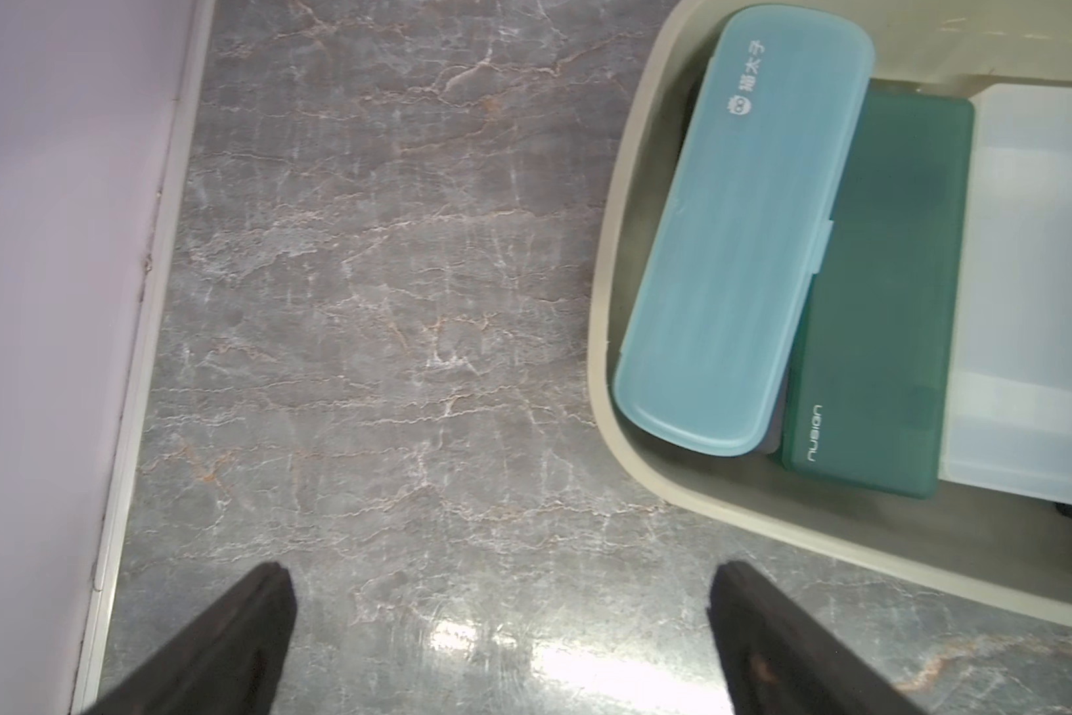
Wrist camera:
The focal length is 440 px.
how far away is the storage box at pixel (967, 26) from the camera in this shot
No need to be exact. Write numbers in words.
Two hundred twenty millimetres
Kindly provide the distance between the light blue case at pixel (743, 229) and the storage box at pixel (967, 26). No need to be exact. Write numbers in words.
One hundred forty-six millimetres
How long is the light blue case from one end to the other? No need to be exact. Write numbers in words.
Two hundred sixteen millimetres
